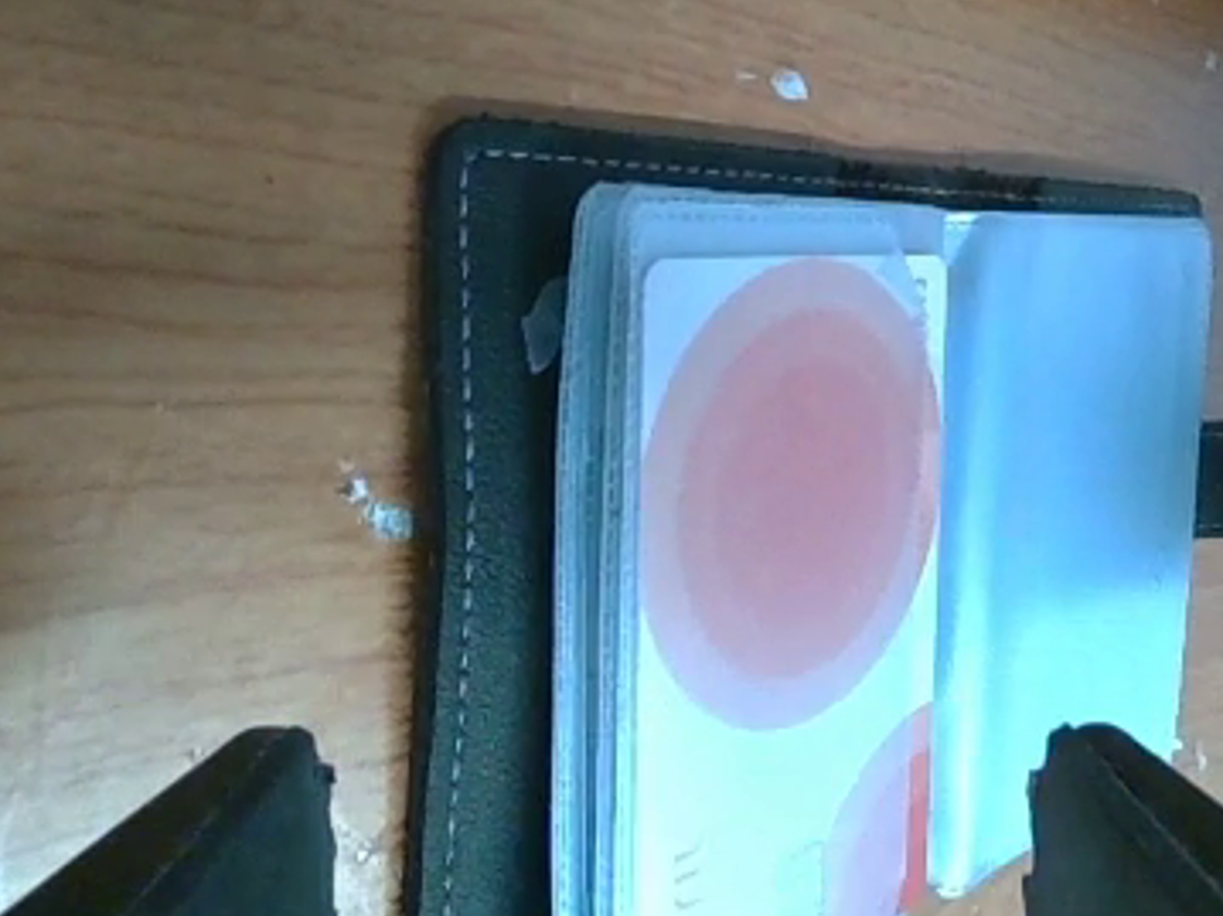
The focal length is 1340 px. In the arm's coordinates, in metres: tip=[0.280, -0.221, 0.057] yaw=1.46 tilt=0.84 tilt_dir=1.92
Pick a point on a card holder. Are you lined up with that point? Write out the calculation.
Card holder: at (505, 182)
Going straight down, the gripper lands at: (339, 657)
Error right in the picture ≈ 0.019 m
Error up in the picture ≈ 0.044 m
Picture right, in the arm's axes = (cos(yaw), sin(yaw)) = (cos(1.46), sin(1.46)) = (0.111, 0.994)
Picture up, in the arm's axes = (-sin(yaw), cos(yaw)) = (-0.994, 0.111)
Move = error right × picture right + error up × picture up = 0.019 × (0.111, 0.994) + 0.044 × (-0.994, 0.111) = (-0.042, 0.024) m
Target = tip + move = (0.280, -0.221) + (-0.042, 0.024) = (0.238, -0.197) m
Length of the move = √((-0.042)² + 0.024²) = 0.048 m
Lined up (within 0.02 m)? 0.048 ≥ 0.02, so no
